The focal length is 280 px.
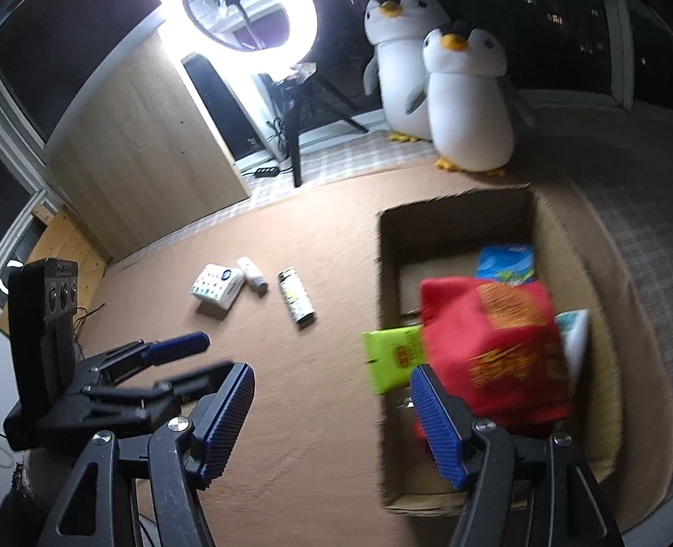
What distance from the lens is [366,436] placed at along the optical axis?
221 mm

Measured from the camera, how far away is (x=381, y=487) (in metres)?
0.138

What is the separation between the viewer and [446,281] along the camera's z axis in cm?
18.4

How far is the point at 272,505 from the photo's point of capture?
20.2 centimetres

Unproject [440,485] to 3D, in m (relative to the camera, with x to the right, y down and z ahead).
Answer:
(0.084, 0.165, 0.167)

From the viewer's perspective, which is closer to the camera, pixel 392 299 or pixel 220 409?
pixel 220 409

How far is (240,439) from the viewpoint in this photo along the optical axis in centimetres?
25.7

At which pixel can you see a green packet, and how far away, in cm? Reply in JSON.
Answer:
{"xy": [392, 354], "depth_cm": 18.8}

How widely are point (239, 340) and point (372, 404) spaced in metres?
0.187

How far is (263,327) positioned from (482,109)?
0.380m

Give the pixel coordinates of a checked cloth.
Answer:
(653, 231)

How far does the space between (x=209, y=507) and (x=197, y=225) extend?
1.770 feet

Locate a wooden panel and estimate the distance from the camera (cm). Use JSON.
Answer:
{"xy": [144, 144], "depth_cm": 45.7}

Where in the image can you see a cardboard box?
[387, 260]

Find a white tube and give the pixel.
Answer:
[574, 338]

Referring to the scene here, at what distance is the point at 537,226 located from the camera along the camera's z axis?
0.235m

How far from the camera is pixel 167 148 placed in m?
0.469

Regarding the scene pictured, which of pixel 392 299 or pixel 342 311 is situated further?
pixel 342 311

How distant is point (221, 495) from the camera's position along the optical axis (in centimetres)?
22.0

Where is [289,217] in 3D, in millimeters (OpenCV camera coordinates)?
(-74, -90, 445)

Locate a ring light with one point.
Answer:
[237,15]

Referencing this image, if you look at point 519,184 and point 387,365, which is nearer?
point 387,365

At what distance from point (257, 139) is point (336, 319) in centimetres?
50.0
